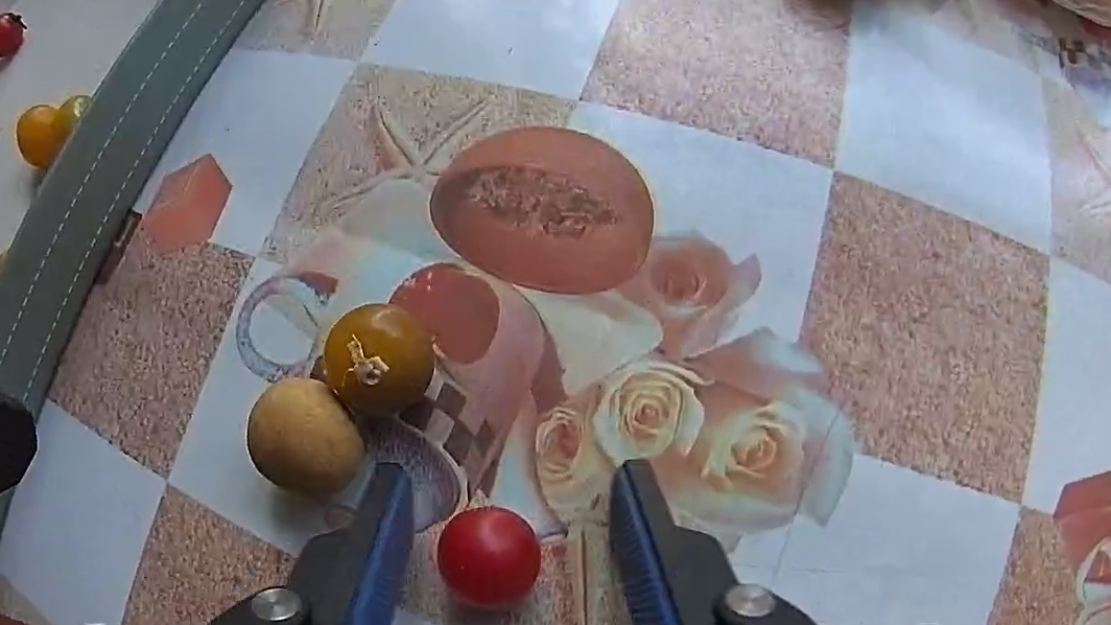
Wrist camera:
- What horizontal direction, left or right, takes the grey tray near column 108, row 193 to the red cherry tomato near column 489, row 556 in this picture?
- Right.
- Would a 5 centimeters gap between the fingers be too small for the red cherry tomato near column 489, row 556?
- No.
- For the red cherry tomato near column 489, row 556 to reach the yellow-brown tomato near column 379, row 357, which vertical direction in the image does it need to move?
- Up.
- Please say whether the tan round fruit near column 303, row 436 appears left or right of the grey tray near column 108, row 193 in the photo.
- Right.
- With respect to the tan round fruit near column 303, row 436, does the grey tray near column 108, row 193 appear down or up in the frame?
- Up.
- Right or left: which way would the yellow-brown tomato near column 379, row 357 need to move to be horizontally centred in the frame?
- Right.
